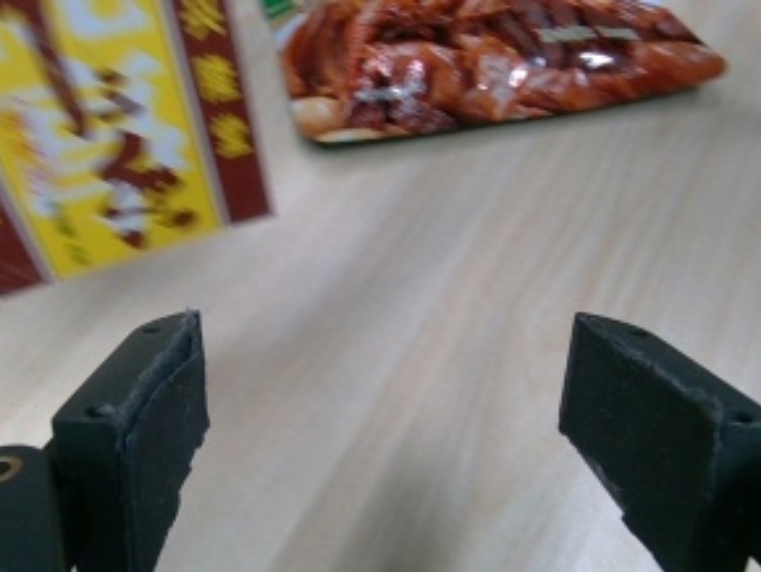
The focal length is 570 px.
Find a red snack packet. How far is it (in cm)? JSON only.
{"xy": [489, 61], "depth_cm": 21.0}
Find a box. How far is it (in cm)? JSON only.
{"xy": [74, 129], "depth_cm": 10.9}
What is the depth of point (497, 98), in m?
0.205
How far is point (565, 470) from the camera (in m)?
0.143
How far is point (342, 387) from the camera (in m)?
0.156
